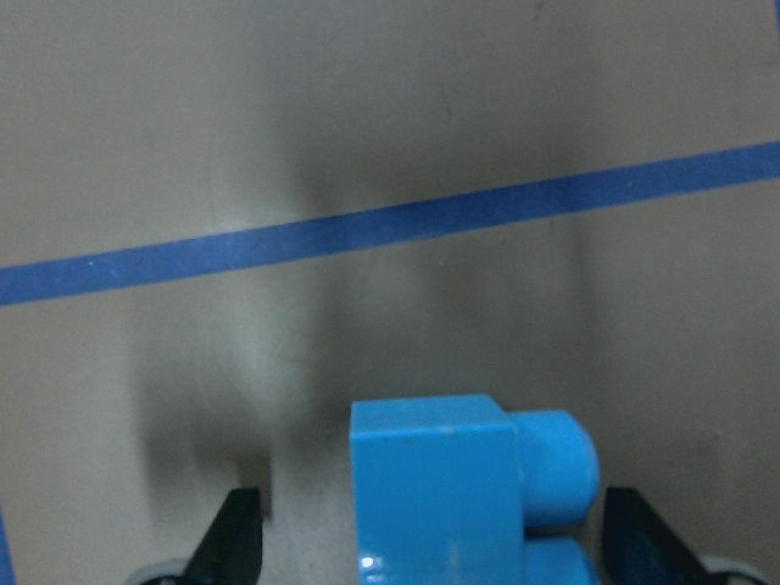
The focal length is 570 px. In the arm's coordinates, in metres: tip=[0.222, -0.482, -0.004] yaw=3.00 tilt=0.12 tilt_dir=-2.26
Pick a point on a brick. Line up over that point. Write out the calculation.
Brick: pixel (429, 478)
Where the gripper would land: (437, 497)
Offset right in the picture: about -0.006 m
Offset up in the picture: about 0.018 m
Picture right, in the arm's axes = (cos(yaw), sin(yaw)) = (cos(3.00), sin(3.00)) = (-0.990, 0.141)
Picture up, in the arm's axes = (-sin(yaw), cos(yaw)) = (-0.141, -0.990)
Move = offset right * picture right + offset up * picture up = -0.006 * (-0.990, 0.141) + 0.018 * (-0.141, -0.990) = (0.003, -0.019) m
Target = tip + move = (0.222, -0.482) + (0.003, -0.019) = (0.225, -0.501) m
Distance to move = sqrt(0.003^2 + (-0.019)^2) = 0.019 m
Lined up before the move (within 0.02 m)? 0.019 < 0.02, so yes
